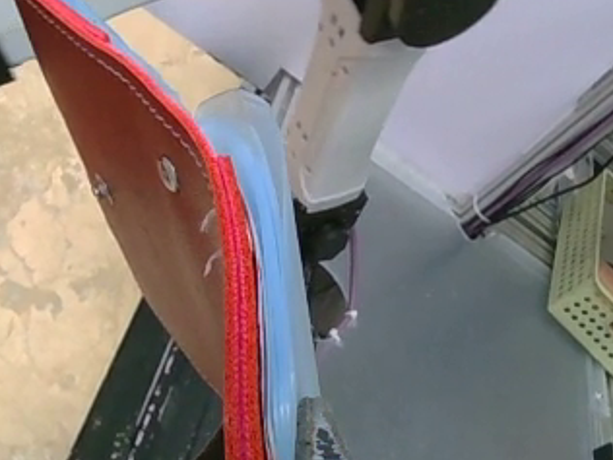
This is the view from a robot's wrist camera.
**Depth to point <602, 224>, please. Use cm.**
About 100.7 cm.

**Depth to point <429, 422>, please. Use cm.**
About 72.4 cm.

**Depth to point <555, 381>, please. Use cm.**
About 89.5 cm.

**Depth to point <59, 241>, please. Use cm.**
About 60.3 cm.

